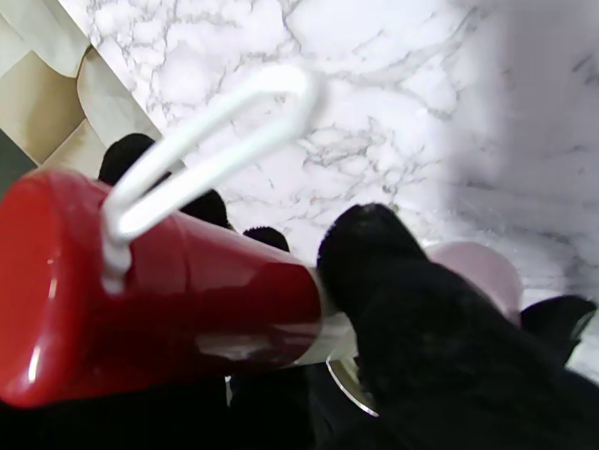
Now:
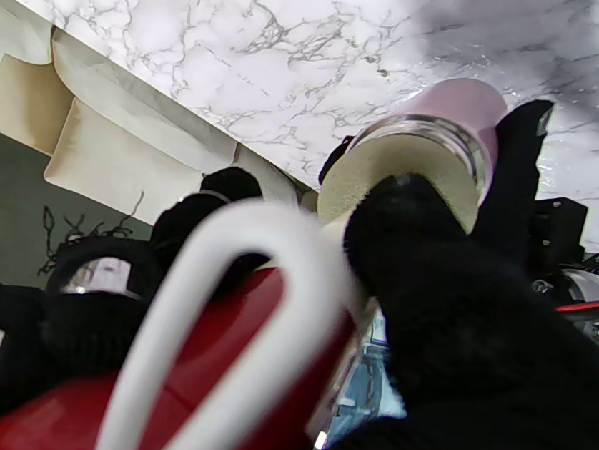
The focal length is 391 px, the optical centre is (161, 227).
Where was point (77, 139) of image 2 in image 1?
[71, 160]
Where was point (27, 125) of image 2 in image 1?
[26, 127]
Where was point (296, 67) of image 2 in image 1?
[310, 170]
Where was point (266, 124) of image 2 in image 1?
[261, 217]
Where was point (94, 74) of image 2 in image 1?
[113, 105]
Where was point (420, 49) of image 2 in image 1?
[440, 196]
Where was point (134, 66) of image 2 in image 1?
[152, 110]
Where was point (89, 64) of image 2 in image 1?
[111, 94]
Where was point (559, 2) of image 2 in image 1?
out of view
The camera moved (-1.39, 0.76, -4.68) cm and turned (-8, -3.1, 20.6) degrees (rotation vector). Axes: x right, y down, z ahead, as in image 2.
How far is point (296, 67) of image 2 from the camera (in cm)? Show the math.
Match in image 1: (310, 170)
Lens distortion: small
With the camera's turn undone = (310, 170) rotated by (8, 3.1, -20.6) degrees = (299, 55)
Parallax in y = 55 - 67 = -12 px
Pixels from centre = 55 - 227 = -172 px
Depth = (focal length * move down - pixels from centre * move ahead) / parallax = (391 * 0.76 - (-172) * (-4.68)) / (-12) = (297.16 - 804.96) / (-12) = -507.8 / (-12) = 42.3 cm
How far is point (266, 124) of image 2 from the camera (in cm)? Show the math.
Match in image 1: (261, 217)
Lens distortion: small
With the camera's turn undone = (261, 217) rotated by (8, 3.1, -20.6) degrees = (265, 123)
Parallax in x = 265 - 266 = -1 px, too small to triangulate
Depth by eye: about 58.6 cm
